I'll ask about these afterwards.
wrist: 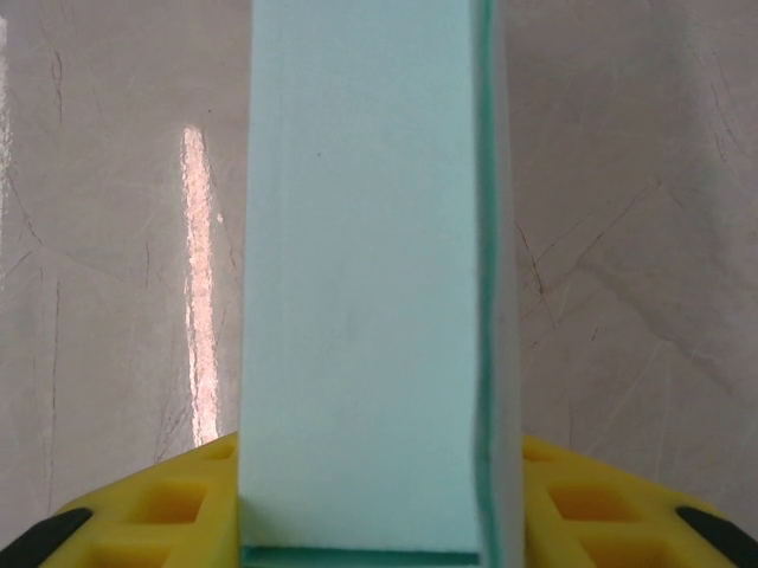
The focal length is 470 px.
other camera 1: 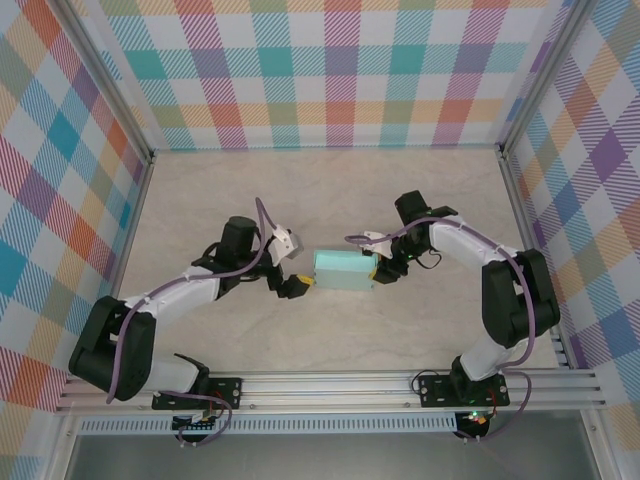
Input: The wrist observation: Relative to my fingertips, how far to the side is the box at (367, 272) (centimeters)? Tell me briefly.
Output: That's 0.2 cm to the left.
